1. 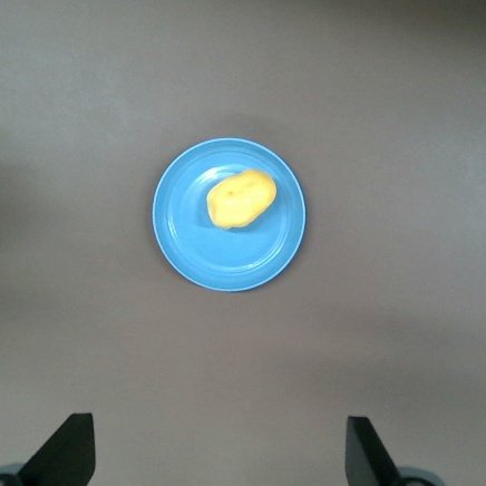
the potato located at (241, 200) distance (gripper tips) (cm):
38.7
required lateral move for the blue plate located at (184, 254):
left
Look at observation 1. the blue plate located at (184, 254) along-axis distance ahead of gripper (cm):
42.5
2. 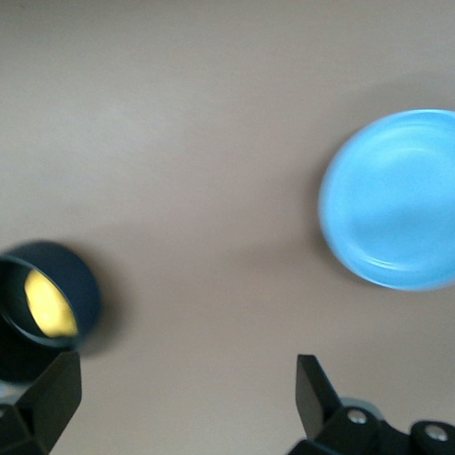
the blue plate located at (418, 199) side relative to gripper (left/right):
right
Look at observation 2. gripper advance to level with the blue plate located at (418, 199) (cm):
25.9
